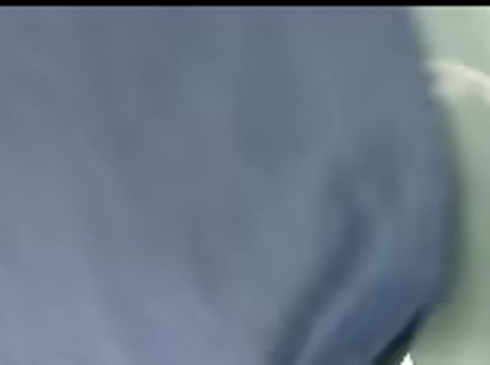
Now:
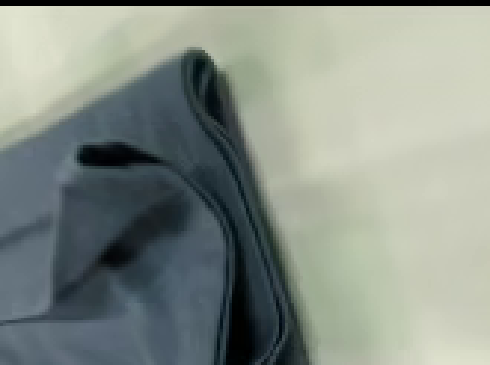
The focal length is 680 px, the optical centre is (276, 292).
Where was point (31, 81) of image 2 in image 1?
out of view
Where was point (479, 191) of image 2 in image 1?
out of view
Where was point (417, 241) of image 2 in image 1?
out of view
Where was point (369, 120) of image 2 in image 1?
out of view
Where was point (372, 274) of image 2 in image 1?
out of view
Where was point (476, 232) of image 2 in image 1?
out of view
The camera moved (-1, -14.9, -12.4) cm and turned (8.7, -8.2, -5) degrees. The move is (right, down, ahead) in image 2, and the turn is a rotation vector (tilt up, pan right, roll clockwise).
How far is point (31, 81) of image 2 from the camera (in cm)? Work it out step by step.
Same point in image 1: out of view, so can't triangulate
Depth ≈ 28.1 cm
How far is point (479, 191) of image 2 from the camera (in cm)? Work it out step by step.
Same point in image 1: out of view, so can't triangulate
Depth ≈ 17.1 cm
